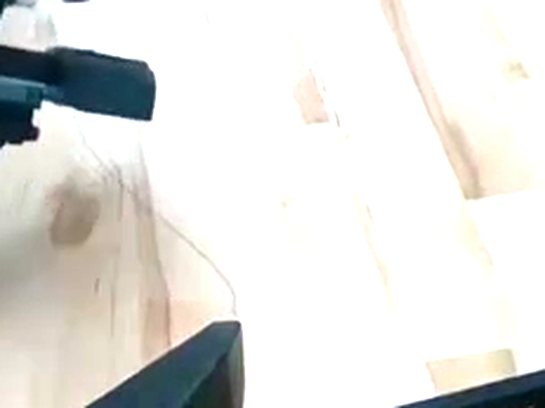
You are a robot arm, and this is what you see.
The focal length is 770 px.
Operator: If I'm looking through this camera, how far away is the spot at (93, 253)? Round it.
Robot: 0.29m.
